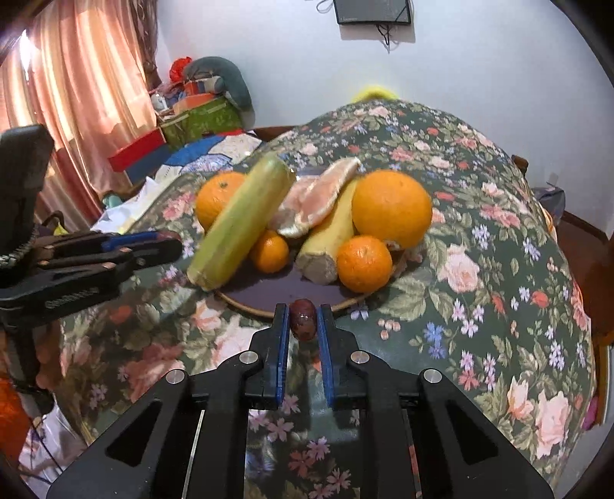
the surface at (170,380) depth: 61 millimetres
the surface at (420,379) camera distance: 63 millimetres
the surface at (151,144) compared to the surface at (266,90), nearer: The surface at (151,144)
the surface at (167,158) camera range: 959 millimetres
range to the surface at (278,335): 96 millimetres
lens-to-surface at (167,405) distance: 49 millimetres
